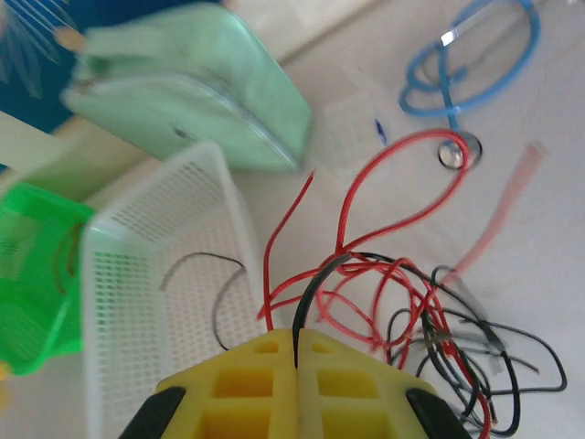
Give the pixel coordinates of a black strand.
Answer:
(310, 291)

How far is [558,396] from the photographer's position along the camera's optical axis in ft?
0.992

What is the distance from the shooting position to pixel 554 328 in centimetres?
31.8

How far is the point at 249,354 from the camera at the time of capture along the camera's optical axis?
0.252ft

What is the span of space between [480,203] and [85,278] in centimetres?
50.6

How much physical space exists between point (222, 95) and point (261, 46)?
0.264 ft

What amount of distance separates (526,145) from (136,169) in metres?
0.658

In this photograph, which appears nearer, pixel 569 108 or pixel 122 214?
pixel 569 108

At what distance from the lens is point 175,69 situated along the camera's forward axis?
33.6 centimetres

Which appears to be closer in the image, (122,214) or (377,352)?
(377,352)

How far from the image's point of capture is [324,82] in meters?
0.539

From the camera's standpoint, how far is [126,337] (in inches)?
19.06

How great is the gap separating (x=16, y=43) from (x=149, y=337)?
448mm

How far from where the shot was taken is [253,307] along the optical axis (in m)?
0.463

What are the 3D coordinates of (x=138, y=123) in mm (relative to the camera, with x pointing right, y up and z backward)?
(-195, 122, -457)

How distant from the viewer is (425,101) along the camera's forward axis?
445 millimetres

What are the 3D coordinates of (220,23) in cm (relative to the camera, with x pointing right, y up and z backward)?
(-6.8, 18.9, -34.4)

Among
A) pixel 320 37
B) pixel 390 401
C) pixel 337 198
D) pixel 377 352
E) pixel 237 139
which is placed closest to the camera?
pixel 390 401
